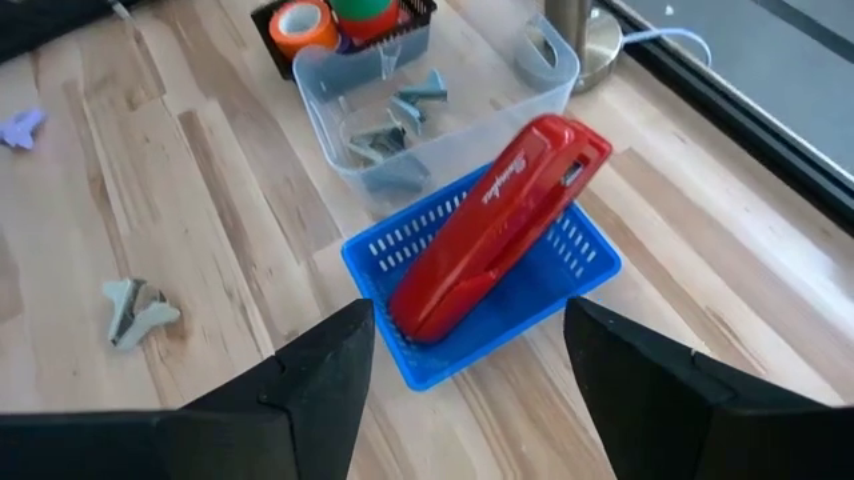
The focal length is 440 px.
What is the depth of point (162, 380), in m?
0.334
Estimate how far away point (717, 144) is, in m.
0.362
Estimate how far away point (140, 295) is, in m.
0.358
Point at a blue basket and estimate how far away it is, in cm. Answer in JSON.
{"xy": [570, 260], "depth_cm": 31.3}
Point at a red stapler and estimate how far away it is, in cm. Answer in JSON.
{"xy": [538, 175], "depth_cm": 23.1}
